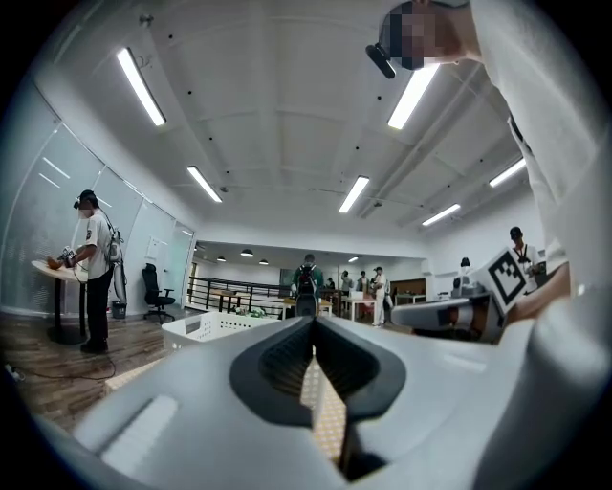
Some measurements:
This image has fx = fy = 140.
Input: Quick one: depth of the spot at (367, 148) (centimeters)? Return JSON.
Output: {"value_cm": 242.6}
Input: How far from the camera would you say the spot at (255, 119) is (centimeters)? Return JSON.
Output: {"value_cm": 199.2}
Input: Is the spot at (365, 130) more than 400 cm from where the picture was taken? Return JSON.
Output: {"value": false}
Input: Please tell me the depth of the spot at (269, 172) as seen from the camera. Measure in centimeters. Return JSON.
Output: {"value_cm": 332.7}
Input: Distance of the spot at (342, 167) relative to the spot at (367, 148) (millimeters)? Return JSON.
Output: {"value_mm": 708}
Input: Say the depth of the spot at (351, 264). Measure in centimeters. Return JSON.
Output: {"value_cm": 552.5}
